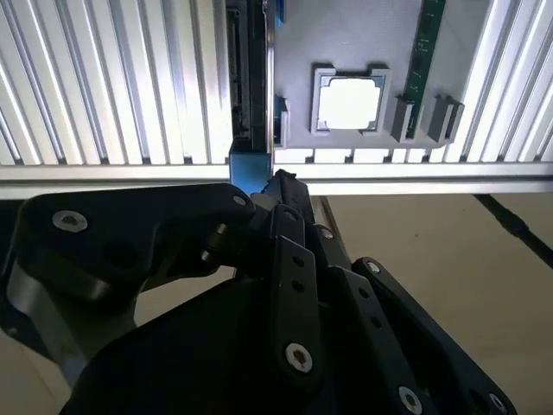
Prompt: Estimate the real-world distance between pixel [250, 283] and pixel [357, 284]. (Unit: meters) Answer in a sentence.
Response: As the crow flies, pixel [250, 283] to pixel [357, 284] is 0.031 meters.

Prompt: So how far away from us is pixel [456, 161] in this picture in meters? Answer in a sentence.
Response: The camera is separated from pixel [456, 161] by 0.349 meters.

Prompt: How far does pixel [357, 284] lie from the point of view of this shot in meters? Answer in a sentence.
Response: The distance between the lens and pixel [357, 284] is 0.097 meters.

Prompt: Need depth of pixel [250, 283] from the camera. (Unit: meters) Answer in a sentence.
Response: The distance from the camera to pixel [250, 283] is 0.089 meters.

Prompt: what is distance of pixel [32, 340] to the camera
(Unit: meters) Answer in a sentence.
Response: In this image, the depth of pixel [32, 340] is roughly 0.077 meters.

